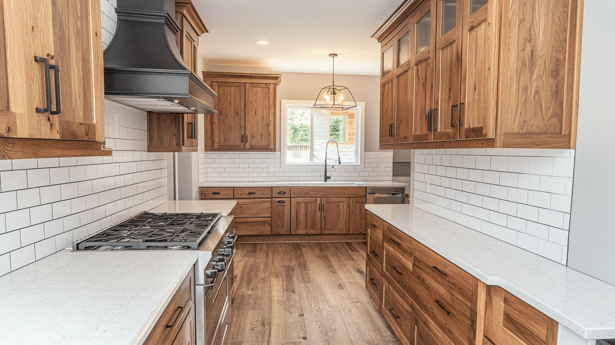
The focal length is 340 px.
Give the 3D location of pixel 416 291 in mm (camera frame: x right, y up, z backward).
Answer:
(675, -738, -2090)

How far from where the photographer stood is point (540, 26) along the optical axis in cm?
153

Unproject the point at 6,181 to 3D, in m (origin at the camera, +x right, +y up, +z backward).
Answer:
(-1.21, -0.04, -1.35)

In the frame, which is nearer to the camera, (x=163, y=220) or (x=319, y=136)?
(x=163, y=220)

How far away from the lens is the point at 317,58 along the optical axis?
476 centimetres

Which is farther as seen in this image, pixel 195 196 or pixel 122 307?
pixel 195 196

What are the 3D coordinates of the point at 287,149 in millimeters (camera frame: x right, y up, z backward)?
(-335, 391, -5625)

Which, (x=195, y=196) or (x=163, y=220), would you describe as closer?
(x=163, y=220)

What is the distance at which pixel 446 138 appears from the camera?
6.58 ft

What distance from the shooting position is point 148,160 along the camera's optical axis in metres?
2.91

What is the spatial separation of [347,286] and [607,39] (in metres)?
2.86

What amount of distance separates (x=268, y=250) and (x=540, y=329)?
3.84 meters

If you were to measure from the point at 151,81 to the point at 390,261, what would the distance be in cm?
201

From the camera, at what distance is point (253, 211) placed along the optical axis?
495 centimetres

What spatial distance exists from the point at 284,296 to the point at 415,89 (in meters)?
2.21

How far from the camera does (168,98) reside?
6.38ft

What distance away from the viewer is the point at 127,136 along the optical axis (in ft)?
8.09

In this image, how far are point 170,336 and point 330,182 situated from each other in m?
4.31

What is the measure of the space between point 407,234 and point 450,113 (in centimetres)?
80

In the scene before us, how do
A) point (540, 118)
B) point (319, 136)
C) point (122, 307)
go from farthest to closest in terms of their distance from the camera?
point (319, 136), point (540, 118), point (122, 307)

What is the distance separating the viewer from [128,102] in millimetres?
2240

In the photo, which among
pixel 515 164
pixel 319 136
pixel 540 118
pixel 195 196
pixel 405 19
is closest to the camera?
pixel 540 118

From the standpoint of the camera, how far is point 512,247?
1845 mm
